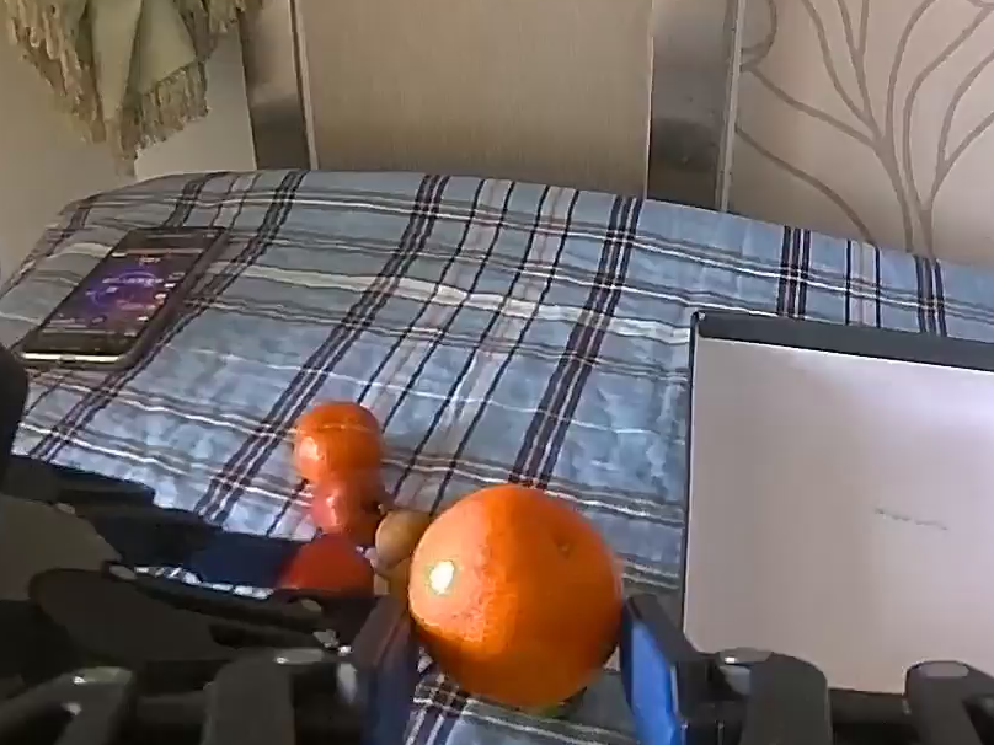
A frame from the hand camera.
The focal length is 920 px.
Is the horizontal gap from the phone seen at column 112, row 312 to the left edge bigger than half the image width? No.
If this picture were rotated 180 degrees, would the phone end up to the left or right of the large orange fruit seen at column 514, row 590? Right.
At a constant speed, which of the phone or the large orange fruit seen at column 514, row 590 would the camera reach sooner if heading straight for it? The large orange fruit.
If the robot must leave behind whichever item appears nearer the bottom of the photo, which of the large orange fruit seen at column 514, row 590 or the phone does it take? The phone.
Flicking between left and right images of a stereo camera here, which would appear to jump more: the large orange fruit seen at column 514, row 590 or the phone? The large orange fruit.
